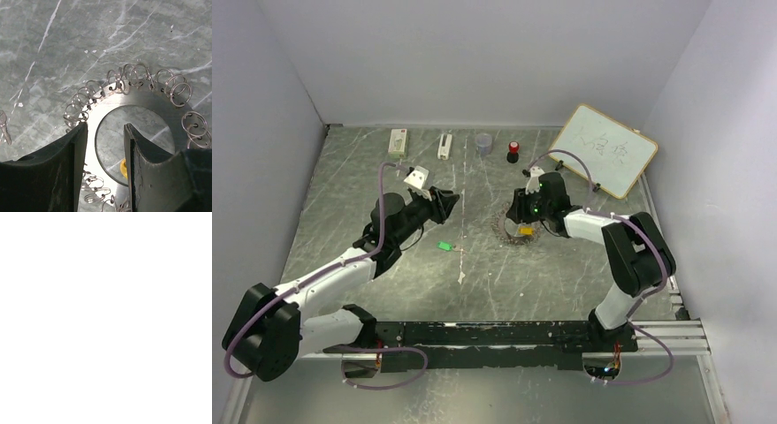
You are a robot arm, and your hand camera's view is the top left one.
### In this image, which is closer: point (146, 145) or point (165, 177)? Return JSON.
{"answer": "point (165, 177)"}

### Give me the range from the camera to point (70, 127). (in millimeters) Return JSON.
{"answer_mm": 213}

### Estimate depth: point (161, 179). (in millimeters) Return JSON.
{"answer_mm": 48}

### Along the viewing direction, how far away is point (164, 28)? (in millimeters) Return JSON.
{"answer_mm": 171}

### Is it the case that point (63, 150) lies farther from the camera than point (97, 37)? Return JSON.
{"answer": false}

